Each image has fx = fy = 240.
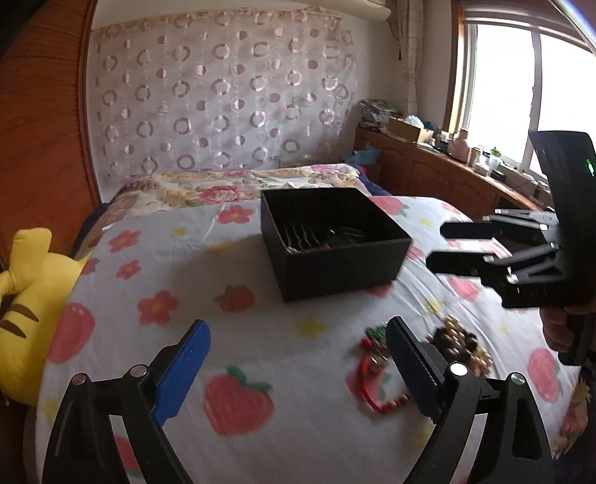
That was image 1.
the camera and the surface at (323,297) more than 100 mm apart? yes
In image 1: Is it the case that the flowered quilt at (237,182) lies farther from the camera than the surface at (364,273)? yes
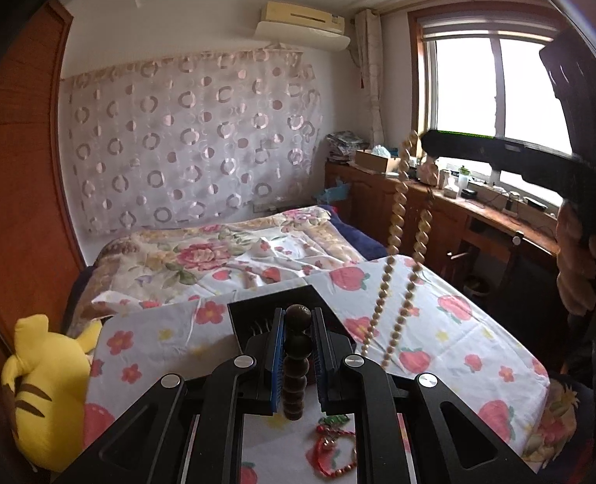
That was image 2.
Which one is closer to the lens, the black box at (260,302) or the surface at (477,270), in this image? The closer one is the black box at (260,302).
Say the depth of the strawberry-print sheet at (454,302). Approximately 385 mm.
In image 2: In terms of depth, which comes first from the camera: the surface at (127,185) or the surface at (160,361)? I'd say the surface at (160,361).
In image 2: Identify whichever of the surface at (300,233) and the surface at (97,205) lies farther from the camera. The surface at (97,205) lies farther out.
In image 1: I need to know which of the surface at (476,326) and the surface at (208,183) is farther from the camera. It would be the surface at (208,183).
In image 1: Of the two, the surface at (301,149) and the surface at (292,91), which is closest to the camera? The surface at (292,91) is nearer.
